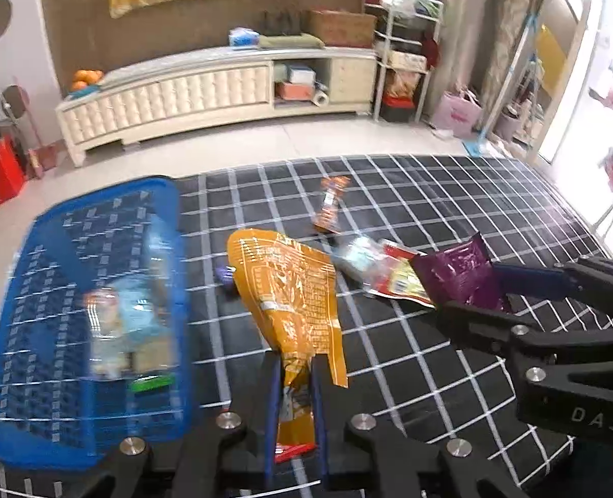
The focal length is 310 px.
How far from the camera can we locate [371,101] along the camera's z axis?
1.701 m

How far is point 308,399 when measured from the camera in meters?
0.113

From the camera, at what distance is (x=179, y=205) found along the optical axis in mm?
255

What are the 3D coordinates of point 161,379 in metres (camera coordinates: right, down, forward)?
(-0.141, 0.125, 0.262)

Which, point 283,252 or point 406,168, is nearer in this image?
point 283,252

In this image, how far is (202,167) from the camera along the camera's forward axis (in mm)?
1310

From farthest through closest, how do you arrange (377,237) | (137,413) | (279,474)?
(377,237) → (137,413) → (279,474)

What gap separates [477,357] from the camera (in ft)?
0.996

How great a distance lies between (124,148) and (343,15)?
4.521ft

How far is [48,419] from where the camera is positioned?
0.183 metres

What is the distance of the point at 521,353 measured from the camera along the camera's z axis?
0.092 meters

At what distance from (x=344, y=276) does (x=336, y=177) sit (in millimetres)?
169

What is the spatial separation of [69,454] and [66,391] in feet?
0.230

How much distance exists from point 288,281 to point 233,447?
2.94 inches

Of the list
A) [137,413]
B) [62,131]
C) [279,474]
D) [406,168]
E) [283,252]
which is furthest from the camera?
[62,131]

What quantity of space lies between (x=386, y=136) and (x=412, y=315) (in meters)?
1.479

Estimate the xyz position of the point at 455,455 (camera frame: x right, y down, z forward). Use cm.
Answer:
(3.8, 5.0, 5.8)

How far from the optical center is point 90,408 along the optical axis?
0.768 feet

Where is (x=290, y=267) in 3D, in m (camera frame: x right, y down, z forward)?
(-0.007, 0.008, 0.136)

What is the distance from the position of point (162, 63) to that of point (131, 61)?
0.368 meters

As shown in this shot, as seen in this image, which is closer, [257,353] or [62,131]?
[257,353]

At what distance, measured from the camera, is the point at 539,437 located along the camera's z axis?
0.230m

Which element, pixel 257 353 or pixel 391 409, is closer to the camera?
pixel 391 409
